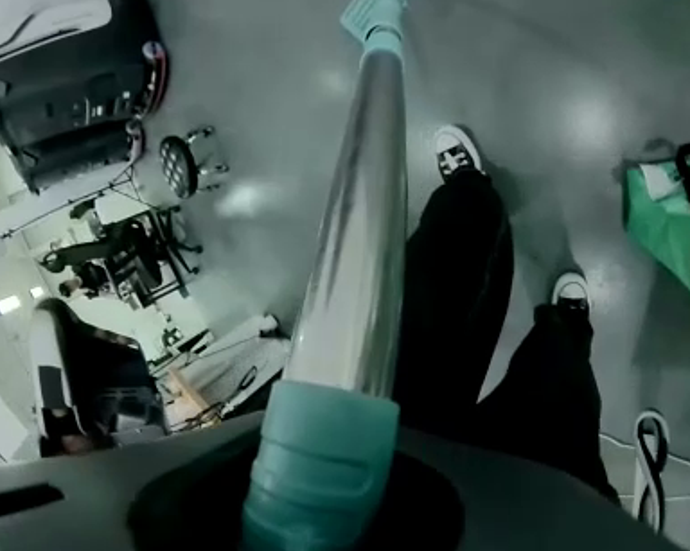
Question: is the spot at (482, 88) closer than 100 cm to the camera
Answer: yes

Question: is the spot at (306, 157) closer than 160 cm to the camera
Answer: yes

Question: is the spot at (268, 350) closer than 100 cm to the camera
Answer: no

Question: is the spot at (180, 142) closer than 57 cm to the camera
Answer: no

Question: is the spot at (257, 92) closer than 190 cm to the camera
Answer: yes

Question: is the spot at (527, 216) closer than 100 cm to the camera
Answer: yes

